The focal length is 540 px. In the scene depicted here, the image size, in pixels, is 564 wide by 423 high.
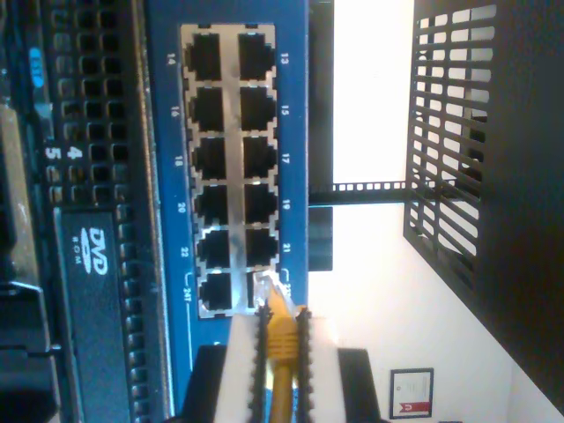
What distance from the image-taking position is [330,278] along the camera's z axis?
2.949 metres

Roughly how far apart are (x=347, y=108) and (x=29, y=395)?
2182mm

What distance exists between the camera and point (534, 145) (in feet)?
1.053

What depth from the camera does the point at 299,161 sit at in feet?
0.511

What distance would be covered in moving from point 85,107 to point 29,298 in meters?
0.055

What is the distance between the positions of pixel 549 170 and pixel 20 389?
0.926ft

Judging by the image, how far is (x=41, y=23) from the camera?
5.10 inches

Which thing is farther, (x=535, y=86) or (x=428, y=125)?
(x=428, y=125)

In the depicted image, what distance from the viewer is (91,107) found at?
0.137m

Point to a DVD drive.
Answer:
[92, 264]

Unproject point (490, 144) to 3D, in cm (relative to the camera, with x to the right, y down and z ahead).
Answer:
(14.1, -4.6, 37.8)

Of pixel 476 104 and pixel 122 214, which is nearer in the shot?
pixel 122 214

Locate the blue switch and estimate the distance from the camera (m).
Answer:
(158,150), 0.151 m

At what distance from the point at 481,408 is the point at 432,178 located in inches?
126.80

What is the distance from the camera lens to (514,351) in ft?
1.173

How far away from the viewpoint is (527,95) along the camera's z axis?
0.326m

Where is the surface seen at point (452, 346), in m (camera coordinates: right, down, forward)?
(0.947, 0.795, 3.120)

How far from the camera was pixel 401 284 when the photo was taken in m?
2.968

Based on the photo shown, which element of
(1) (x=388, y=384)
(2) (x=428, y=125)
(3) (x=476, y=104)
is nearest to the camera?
(3) (x=476, y=104)

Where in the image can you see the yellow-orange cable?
(282, 369)
